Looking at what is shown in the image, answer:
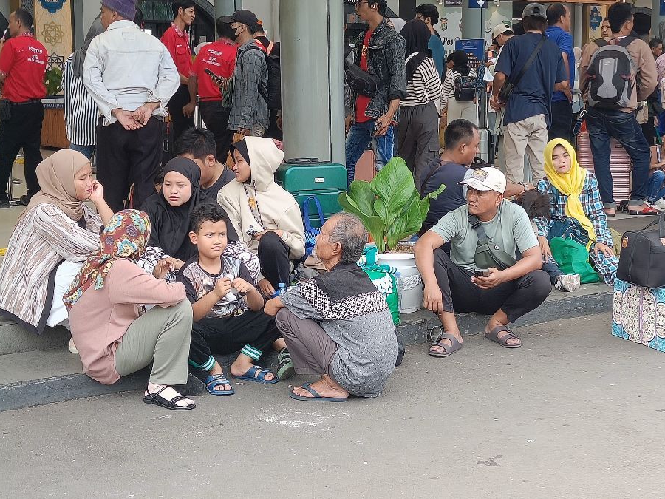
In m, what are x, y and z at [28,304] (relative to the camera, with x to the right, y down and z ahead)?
(-1.56, 0.28, 5.21)

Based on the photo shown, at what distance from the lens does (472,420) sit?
4.57m

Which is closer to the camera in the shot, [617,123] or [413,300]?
[413,300]

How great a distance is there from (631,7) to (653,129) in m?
1.67

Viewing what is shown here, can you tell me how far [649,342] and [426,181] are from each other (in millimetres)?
1795

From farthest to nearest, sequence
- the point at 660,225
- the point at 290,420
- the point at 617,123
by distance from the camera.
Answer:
the point at 617,123
the point at 660,225
the point at 290,420

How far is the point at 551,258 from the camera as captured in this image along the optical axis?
22.5 feet

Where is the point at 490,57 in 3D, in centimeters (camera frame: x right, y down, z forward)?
(240, -293, 1534)

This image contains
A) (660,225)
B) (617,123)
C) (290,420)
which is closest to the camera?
(290,420)

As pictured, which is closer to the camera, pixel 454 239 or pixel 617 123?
pixel 454 239

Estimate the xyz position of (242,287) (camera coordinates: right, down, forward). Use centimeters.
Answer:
(-44, 19, 492)

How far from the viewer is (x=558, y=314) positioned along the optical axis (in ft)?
21.7

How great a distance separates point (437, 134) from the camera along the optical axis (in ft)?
29.1

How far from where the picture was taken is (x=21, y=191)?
10466mm

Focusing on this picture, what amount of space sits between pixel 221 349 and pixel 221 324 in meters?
0.17

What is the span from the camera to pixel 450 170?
21.5 feet

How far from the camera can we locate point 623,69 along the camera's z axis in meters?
9.32

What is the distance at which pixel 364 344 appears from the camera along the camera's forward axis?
4.79 m

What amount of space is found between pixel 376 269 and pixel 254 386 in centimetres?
116

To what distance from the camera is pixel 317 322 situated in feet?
16.1

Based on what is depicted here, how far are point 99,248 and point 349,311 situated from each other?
1.29m

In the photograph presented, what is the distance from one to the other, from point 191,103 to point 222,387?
5136 mm
